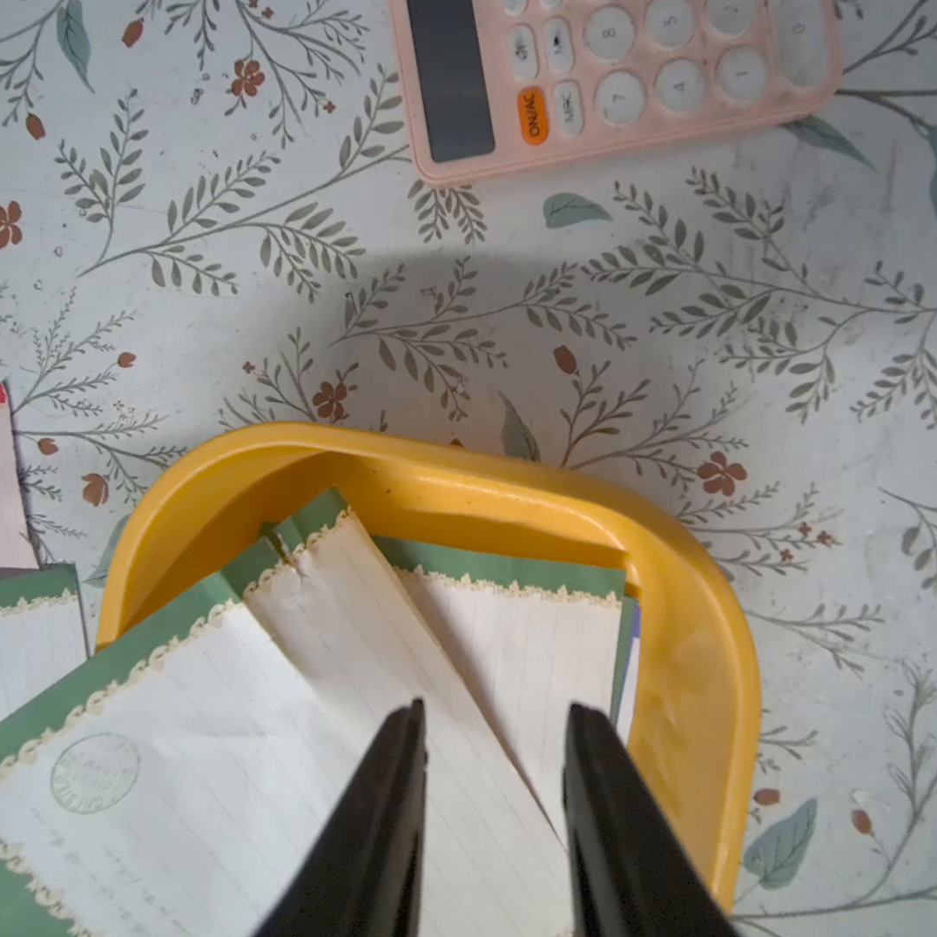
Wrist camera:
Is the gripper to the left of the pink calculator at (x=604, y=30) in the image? yes
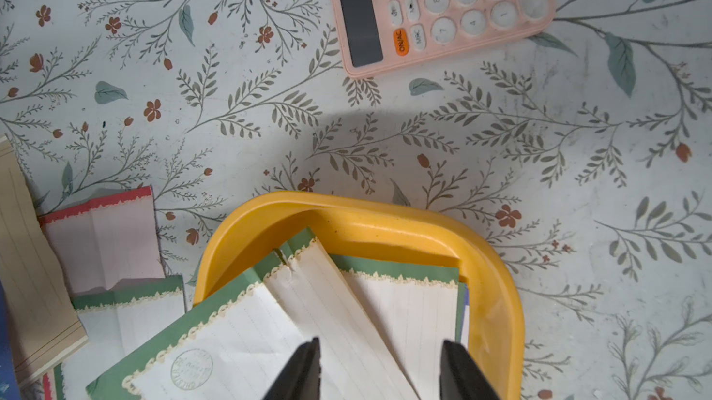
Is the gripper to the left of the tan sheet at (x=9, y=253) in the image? no
